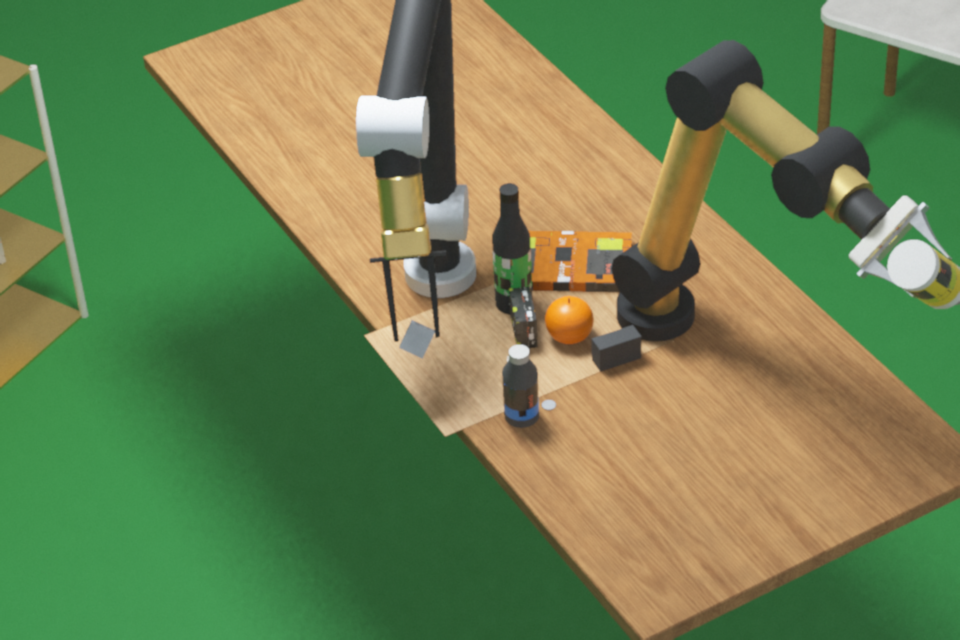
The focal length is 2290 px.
Depth comparison between the bottle @ [925, 274] and the box @ [523, 317]: which is farther?
Answer:
I think the box.
From the camera's point of view, is the book @ [575, 260] or the point at [371, 18] farther away?
Answer:
It would be the point at [371, 18].
What's the straight distance from the bottle @ [925, 274] over to the book @ [575, 260]?
Answer:
About 0.83 meters.
Determine whether the point at [625, 343] is located at a distance greater than 2 meters from the camera.
Answer:
Yep.
What's the distance between the box @ [523, 317] and the block @ [417, 339]?
Answer:
Estimated: 0.21 meters.
From the camera's point of view, which is nearer: the point at [528, 242] or the point at [34, 320]?
Answer:
The point at [528, 242].
What's the camera's distance to the block @ [417, 339]?
Answer:
The block @ [417, 339] sits about 3.43 meters away.
